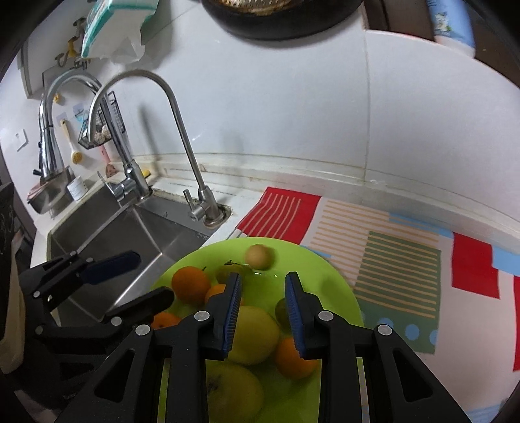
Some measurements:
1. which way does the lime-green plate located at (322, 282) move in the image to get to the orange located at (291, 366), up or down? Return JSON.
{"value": "down"}
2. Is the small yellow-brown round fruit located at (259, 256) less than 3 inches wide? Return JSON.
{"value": true}
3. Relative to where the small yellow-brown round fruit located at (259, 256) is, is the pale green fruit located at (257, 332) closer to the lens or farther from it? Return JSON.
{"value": "closer"}
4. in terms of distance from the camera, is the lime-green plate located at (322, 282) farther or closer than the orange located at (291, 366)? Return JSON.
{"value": "farther"}
